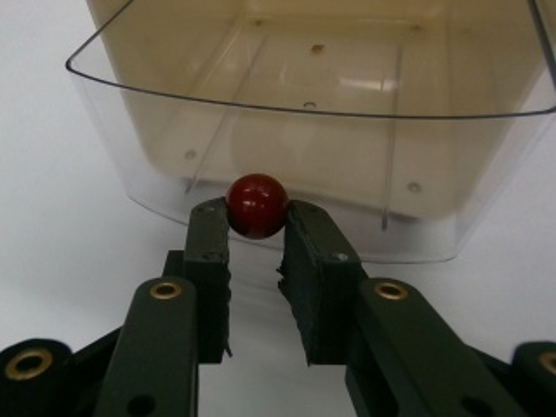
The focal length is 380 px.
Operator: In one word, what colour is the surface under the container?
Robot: White
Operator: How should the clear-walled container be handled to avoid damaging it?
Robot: Hold it gently by its sides and avoid squeezing or dropping it, since thin clear walls can crack.
Operator: Any idea how wide the red knob seen at (258,205) is? Tell me briefly.
Robot: Around 16 mm, I'd say.
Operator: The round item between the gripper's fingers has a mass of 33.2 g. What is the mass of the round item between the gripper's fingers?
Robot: 33.2 g
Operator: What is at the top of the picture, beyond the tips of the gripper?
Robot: A clear plastic container
